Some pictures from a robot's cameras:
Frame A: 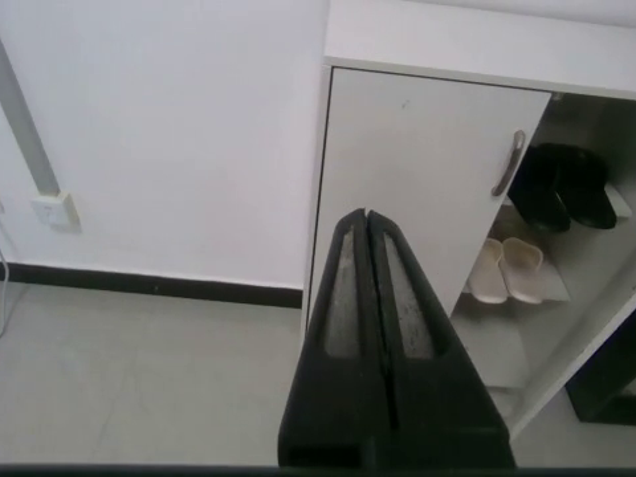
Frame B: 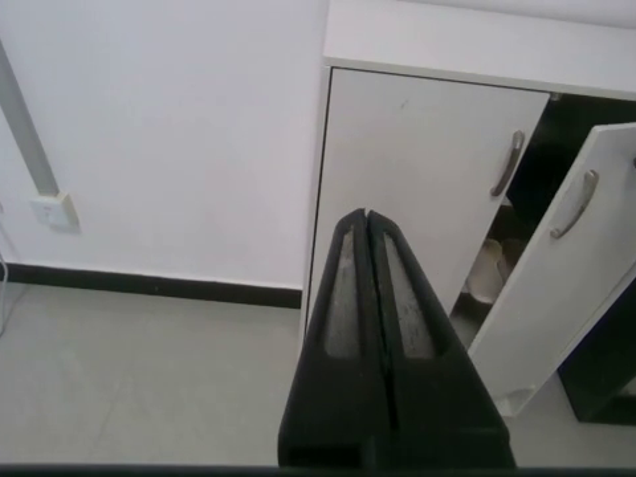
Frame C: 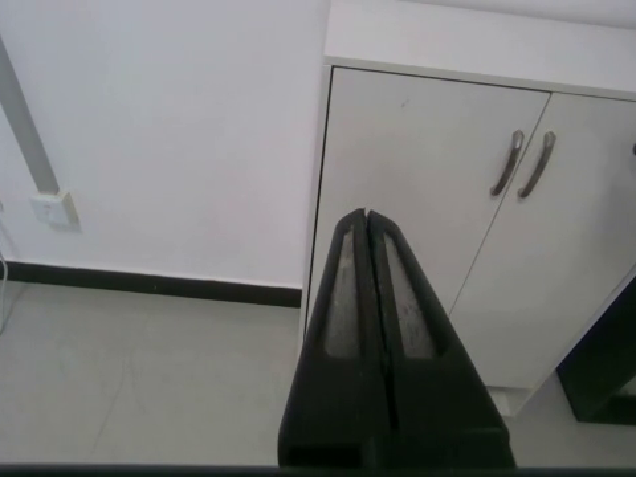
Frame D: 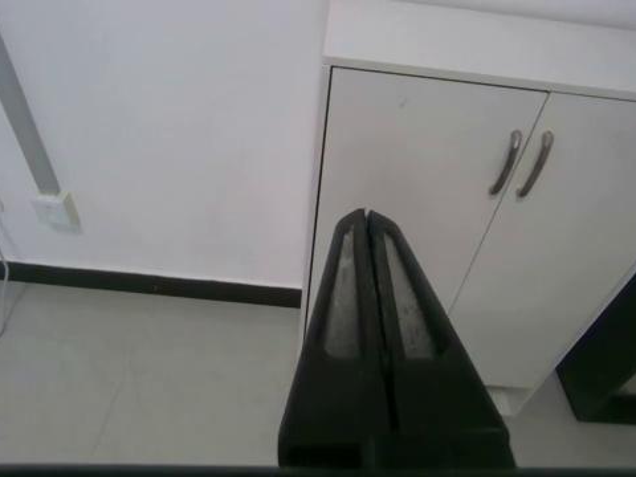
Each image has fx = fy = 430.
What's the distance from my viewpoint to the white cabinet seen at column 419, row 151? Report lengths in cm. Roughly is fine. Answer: The camera is 54cm from the white cabinet seen at column 419, row 151.
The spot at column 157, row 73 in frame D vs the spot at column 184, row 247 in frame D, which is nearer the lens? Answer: the spot at column 157, row 73 in frame D
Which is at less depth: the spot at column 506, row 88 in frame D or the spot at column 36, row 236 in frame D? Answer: The spot at column 506, row 88 in frame D, by the look of it.
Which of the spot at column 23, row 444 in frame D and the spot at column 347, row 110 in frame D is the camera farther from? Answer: The spot at column 23, row 444 in frame D is deeper.
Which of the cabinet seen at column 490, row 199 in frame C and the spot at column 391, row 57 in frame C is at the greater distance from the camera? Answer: Looks like the cabinet seen at column 490, row 199 in frame C.
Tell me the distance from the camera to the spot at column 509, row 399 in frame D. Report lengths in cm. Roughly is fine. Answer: The spot at column 509, row 399 in frame D sits about 103cm away.
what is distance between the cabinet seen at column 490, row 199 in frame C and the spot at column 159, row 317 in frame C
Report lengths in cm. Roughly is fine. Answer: About 92cm.
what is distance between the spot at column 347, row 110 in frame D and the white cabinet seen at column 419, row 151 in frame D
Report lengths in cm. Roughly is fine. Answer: I'd say 11cm.
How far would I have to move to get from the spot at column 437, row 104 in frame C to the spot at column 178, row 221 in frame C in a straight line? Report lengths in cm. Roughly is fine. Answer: approx 73cm
